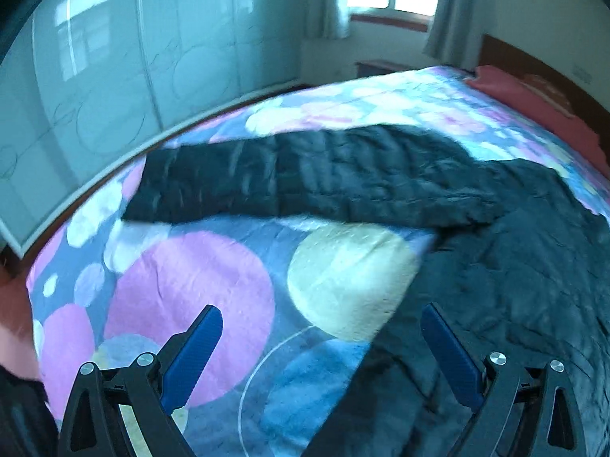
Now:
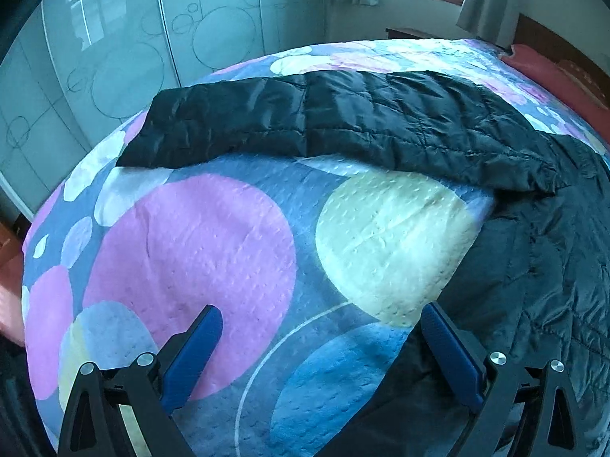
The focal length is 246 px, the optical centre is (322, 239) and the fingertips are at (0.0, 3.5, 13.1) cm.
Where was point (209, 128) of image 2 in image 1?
[199, 191]
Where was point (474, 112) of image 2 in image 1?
[419, 160]
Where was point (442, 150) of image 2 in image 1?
[387, 202]
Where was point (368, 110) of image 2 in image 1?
[327, 171]
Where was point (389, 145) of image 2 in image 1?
[343, 203]
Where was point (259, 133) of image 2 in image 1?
[241, 199]
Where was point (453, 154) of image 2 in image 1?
[397, 204]
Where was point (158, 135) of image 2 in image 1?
[155, 193]
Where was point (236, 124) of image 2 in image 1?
[221, 189]
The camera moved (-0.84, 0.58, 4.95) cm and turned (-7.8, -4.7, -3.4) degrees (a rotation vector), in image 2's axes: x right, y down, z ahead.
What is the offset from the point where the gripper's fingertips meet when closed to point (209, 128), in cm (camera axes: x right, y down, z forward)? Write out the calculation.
In image 1: (199, 191)
Lens distortion: too large to triangulate
Estimated depth ~ 17.1 cm
Right of the camera ~ -9.3 cm
Down from the camera ~ -9.1 cm
From the fingertips = (right, down, depth) - fingertips = (-9.3, -9.1, 17.1) - (0.0, 3.5, 13.1) = (-9.3, -12.6, 4.0) cm
Between the fingers? no
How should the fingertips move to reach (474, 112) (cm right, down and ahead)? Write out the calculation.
In image 1: (419, 160)
Lens distortion: too large to triangulate
Estimated depth ~ 17.7 cm
Right of the camera ~ 14.4 cm
Down from the camera ~ -12.1 cm
From the fingertips = (right, down, depth) - fingertips = (14.4, -12.1, 17.7) - (0.0, 3.5, 13.1) = (14.4, -15.6, 4.6) cm
Between the fingers? no
